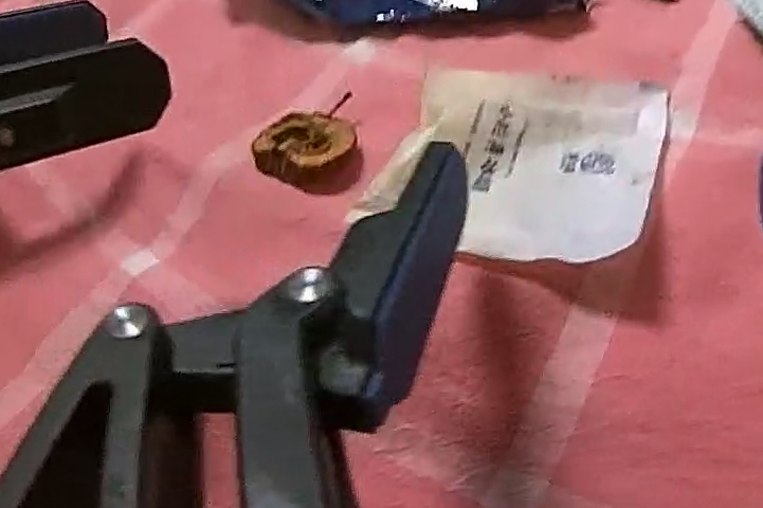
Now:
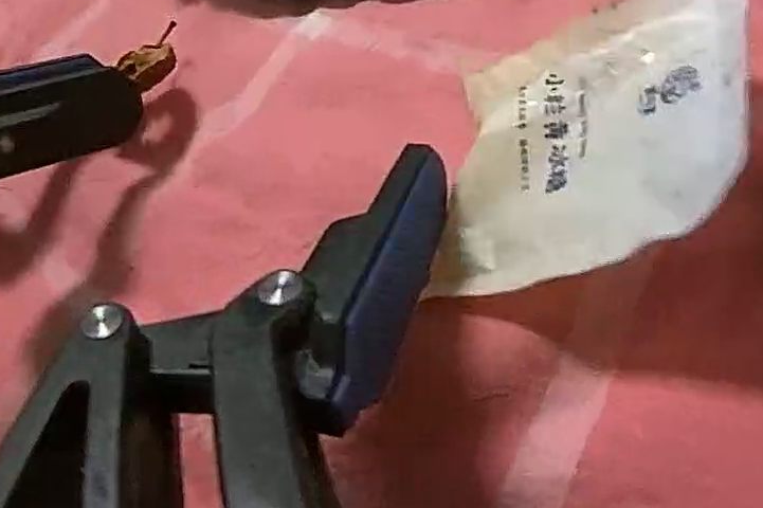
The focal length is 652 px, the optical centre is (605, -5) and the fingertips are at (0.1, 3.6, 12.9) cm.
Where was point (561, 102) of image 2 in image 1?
[578, 119]
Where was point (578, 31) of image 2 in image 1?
[591, 72]
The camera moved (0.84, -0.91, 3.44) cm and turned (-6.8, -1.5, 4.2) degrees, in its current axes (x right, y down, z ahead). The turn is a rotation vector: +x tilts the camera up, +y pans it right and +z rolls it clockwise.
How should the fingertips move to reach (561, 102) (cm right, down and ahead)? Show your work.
Match in image 1: (578, 119)
Lens distortion: small
Corrected for the turn = (578, 119) rotated by (6.8, 1.5, -4.2) degrees = (602, 41)
Disparity in y = 41 − 102 = -61 px
Pixels from centre = 41 − (-5) = 46 px
Depth = (focal length × move down − pixels from centre × move ahead) ÷ disparity = (652 × (-0.91) − 46 × 3.44) ÷ (-61) = (-593.32 − 158.24) ÷ (-61) = -751.56 ÷ (-61) = 12.3 cm
Right of the camera = (x − centre x) × depth ÷ focal length = (561 − 605) × 12.3 ÷ 652 = -0.8 cm
Down from the camera = (y − centre y) × depth ÷ focal length = (102 − (-5)) × 12.3 ÷ 652 = 2.0 cm
From the fingertips = (right, down, depth) − fingertips = (-0.8, 2.0, 12.3) − (0.1, 3.6, 12.9) = (-0.9, -1.6, -0.6) cm
Between the fingers? maybe
